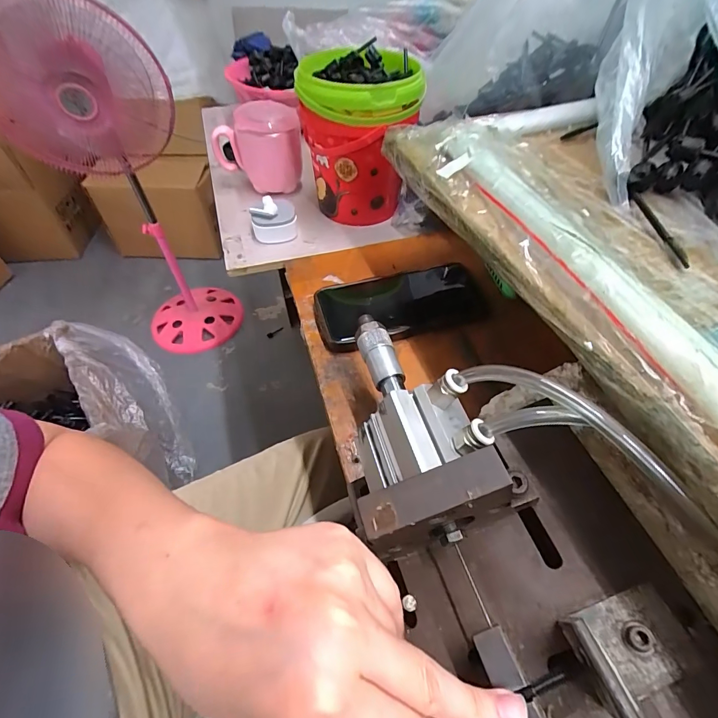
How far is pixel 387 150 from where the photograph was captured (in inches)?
13.53

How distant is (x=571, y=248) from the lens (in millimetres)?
205

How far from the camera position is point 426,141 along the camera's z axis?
317 millimetres

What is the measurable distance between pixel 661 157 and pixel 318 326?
0.953ft

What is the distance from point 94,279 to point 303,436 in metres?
1.42

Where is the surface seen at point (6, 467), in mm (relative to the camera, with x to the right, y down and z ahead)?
(-201, 61, 223)

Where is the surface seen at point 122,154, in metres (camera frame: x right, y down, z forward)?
(-0.534, -0.463, 0.873)

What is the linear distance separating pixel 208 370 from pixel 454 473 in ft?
3.89

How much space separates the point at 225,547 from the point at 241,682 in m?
0.05

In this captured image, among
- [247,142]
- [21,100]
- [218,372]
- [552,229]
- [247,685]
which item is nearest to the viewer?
[247,685]

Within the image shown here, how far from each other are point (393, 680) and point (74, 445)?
0.822 feet

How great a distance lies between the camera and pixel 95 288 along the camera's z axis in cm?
147.7

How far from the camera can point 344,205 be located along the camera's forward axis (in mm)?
469

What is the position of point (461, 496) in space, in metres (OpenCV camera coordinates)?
(0.046, 0.062, 0.174)

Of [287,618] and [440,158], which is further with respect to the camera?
[440,158]

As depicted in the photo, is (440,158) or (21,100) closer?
(440,158)

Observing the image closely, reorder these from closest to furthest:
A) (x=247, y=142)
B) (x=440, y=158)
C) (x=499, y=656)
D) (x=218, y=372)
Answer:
(x=499, y=656) < (x=440, y=158) < (x=247, y=142) < (x=218, y=372)

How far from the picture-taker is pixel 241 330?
4.359 ft

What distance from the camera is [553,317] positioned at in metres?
0.20

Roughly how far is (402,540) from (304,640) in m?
0.09

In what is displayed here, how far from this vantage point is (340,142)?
39.8 cm

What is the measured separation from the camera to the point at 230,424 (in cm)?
113.7

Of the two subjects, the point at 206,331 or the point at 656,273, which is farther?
the point at 206,331
